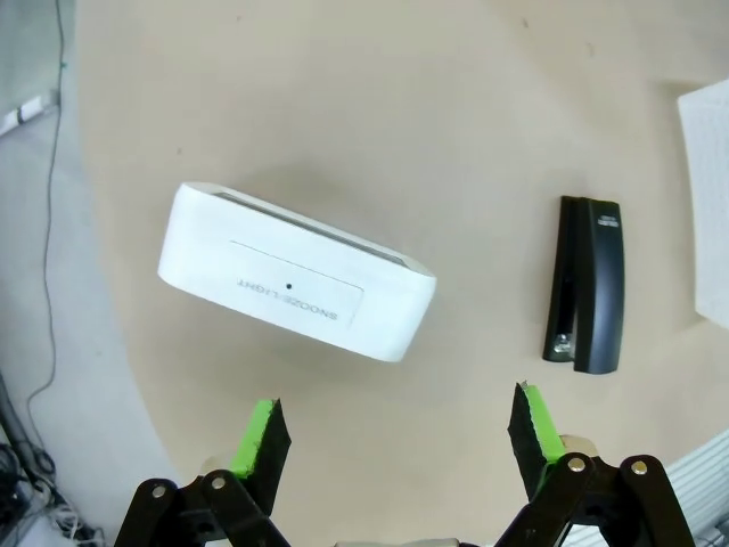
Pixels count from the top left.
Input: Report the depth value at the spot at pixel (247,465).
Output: About 103mm
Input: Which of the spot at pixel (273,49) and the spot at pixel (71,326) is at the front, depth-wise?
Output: The spot at pixel (273,49)
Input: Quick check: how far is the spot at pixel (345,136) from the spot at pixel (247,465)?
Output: About 204mm
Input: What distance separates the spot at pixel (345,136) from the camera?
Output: About 244mm
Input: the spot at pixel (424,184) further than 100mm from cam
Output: Yes
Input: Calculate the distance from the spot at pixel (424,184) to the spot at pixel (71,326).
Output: About 1056mm
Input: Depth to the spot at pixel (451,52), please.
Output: About 238mm
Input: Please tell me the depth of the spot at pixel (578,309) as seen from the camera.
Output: About 246mm
